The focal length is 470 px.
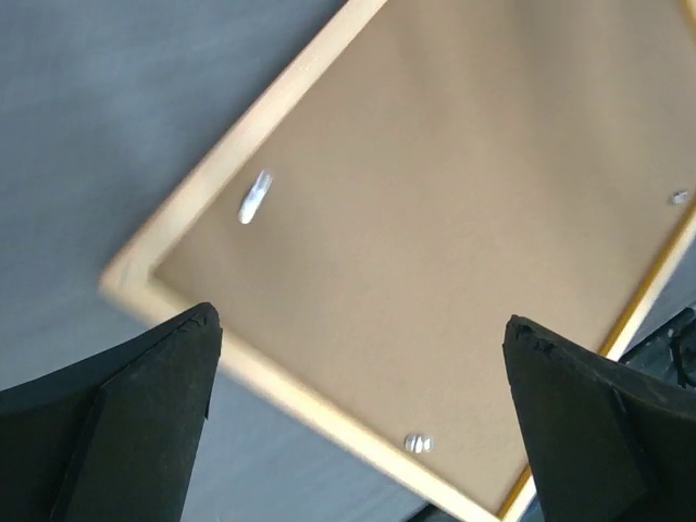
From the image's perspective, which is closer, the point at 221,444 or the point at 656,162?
the point at 221,444

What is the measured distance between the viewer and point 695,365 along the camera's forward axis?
0.43 meters

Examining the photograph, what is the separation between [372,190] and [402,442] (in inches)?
6.68

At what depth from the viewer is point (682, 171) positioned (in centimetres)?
39.2

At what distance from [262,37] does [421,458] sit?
281mm

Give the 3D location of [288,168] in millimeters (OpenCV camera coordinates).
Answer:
(-32, -50, 256)

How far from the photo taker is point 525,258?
33.2cm

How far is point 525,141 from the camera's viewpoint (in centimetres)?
31.6

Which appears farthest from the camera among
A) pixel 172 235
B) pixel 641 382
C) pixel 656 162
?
pixel 656 162

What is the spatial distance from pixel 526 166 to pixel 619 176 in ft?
0.33

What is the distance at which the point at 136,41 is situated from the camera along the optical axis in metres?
0.23

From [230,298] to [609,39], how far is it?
12.80 inches

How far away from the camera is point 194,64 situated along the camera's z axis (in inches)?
9.35

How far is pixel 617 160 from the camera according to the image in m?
0.36

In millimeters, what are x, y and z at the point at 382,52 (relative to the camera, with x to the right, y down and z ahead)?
(20, -118, 265)

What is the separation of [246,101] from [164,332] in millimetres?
168

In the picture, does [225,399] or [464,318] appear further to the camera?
[464,318]

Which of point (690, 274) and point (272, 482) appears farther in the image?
point (690, 274)

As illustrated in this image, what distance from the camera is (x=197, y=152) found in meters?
0.24

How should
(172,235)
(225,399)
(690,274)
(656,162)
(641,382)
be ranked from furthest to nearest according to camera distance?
(690,274), (656,162), (225,399), (172,235), (641,382)

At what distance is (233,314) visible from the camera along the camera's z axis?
260 mm

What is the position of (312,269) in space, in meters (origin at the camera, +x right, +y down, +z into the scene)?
(-0.020, 0.005, 0.271)

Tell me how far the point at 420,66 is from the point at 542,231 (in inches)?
5.81
